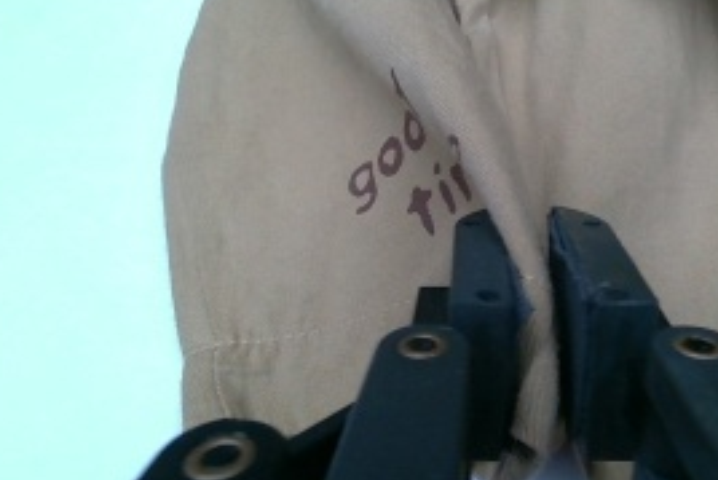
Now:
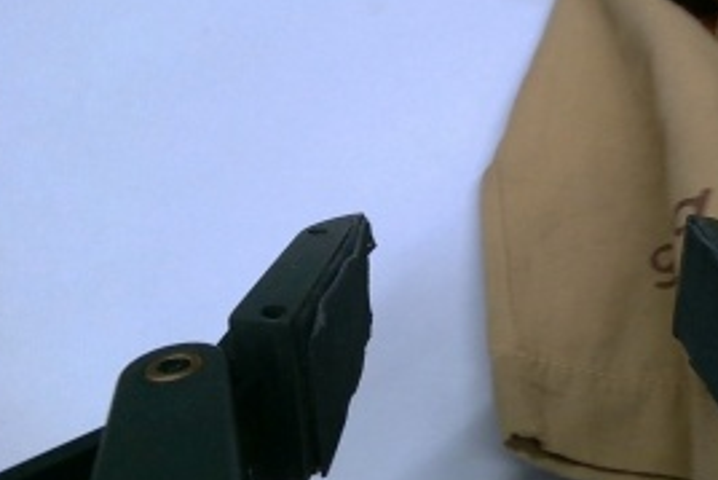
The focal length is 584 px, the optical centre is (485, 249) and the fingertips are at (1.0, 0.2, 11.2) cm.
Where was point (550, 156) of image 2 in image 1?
[231, 125]
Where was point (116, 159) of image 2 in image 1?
out of view
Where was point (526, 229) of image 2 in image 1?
[216, 203]
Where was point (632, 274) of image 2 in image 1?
[332, 209]
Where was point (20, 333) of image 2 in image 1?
out of view
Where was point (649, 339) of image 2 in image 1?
[355, 272]
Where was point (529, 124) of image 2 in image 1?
[205, 98]
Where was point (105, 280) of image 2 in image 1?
out of view
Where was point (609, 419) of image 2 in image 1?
[324, 378]
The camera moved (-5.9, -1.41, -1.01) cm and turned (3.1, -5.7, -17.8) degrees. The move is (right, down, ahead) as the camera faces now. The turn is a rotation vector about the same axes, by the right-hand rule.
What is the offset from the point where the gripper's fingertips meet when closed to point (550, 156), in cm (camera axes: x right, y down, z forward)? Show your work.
Match in image 1: (231, 125)
Lens distortion: small
With the camera's turn undone = (231, 125) rotated by (-3.1, 5.7, 17.8) degrees = (342, 101)
Parallax in x = 342 - 550 = -208 px
Pixels from centre = 342 - 485 = -143 px
Depth = (focal length × move right - pixels from centre × move ahead) / parallax = (584 × (-5.9) - (-143) × (-1.01)) / (-208) = (-3445.6 - 144.43) / (-208) = -3590.03 / (-208) = 17.3 cm
Right of the camera = (x - centre x) × depth / focal length = (550 - 485) × 17.3 / 584 = 1.9 cm
Down from the camera = (y - centre y) × depth / focal length = (156 - 249) × 17.3 / 584 = -2.8 cm
Offset = (right, down, depth) - fingertips = (1.9, -2.8, 17.3) - (1.0, 0.2, 11.2) = (0.9, -3.0, 6.1) cm
Between the fingers? no
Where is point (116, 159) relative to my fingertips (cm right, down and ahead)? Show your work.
Match in image 1: out of view, so can't triangulate
Depth ≈ 18.7 cm
Right of the camera = (x - centre x) × depth / focal length = (116 - 485) × 18.7 / 584 = -11.8 cm
Down from the camera = (y - centre y) × depth / focal length = (159 - 249) × 18.7 / 584 = -2.9 cm
Offset = (right, down, depth) - fingertips = (-11.8, -2.9, 18.7) - (1.0, 0.2, 11.2) = (-12.8, -3.1, 7.5) cm
Between the fingers? no
